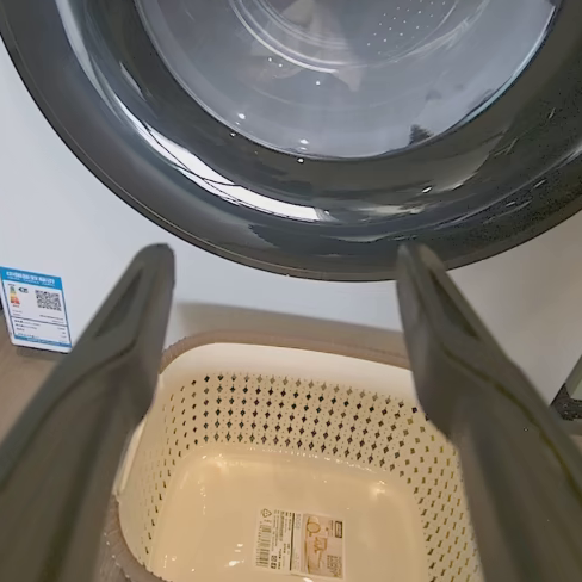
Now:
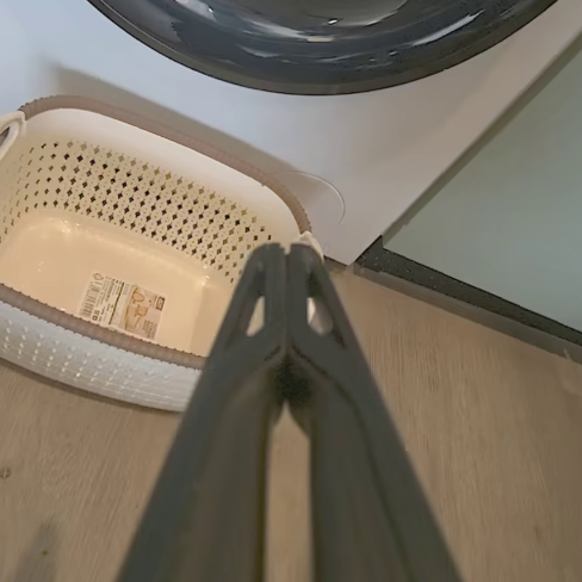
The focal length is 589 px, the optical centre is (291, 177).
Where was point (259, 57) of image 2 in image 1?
[369, 243]
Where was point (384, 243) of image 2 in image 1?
[570, 393]
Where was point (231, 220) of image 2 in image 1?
[390, 414]
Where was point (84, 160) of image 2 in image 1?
[224, 389]
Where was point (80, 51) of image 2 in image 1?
[197, 285]
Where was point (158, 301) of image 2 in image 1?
[335, 527]
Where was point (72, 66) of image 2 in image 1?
[192, 299]
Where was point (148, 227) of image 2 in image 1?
[304, 440]
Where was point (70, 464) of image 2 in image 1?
out of view
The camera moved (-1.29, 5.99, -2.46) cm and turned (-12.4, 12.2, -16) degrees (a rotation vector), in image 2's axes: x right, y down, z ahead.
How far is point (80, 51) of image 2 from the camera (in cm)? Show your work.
Same point in image 1: (197, 285)
Lens distortion: small
Corrected for the turn = (197, 285) rotated by (12.4, -12.2, 16) degrees = (55, 110)
Parallax in y = 110 - 51 = 59 px
Pixels from centre = 110 - 177 = -67 px
Depth = (focal length * move down - pixels from centre * move ahead) / parallax = (589 * 5.99 - (-67) * (-2.46)) / 59 = (3528.11 - 164.82) / 59 = 3363.29 / 59 = 57.0 cm
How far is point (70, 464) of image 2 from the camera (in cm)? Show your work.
Same point in image 1: out of view, so can't triangulate
Estimated depth ~ 48.6 cm
